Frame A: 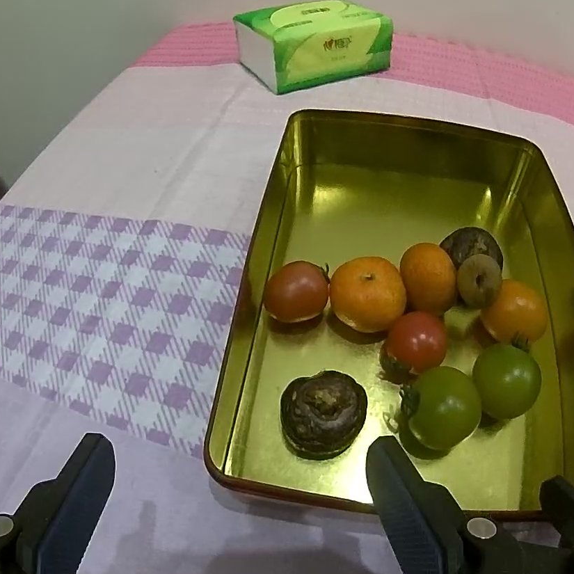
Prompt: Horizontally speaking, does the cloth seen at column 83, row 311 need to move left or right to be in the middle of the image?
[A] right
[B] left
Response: A

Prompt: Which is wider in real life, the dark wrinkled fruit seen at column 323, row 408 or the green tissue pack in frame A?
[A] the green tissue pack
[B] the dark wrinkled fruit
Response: A

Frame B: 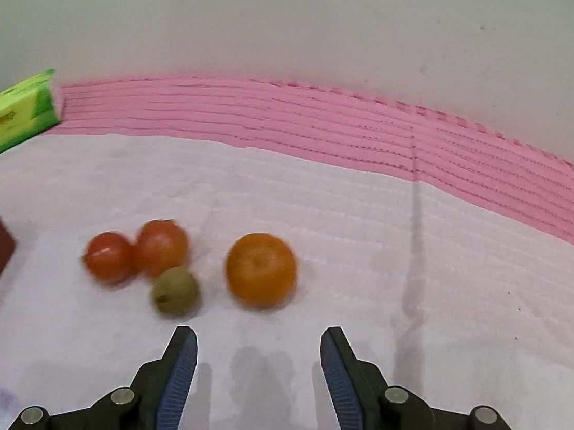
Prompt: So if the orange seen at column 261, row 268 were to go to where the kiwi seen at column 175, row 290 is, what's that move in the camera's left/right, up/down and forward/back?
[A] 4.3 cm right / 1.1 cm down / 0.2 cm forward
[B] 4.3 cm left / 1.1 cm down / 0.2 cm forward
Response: B

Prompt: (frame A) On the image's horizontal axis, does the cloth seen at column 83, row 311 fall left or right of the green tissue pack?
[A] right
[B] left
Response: B

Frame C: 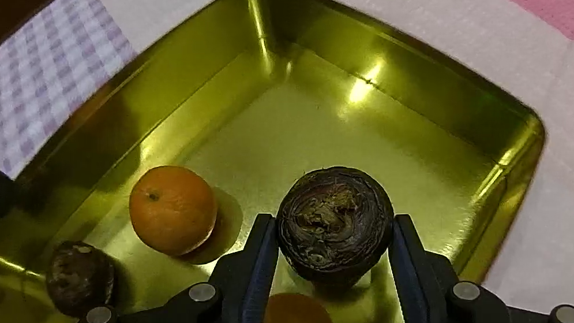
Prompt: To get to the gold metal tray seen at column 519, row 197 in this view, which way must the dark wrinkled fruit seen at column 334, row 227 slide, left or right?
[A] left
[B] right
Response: B

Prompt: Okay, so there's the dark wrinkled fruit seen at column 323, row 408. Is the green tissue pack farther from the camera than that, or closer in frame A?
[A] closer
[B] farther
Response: B

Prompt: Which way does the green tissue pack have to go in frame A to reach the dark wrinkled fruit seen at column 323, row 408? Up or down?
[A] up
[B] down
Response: B

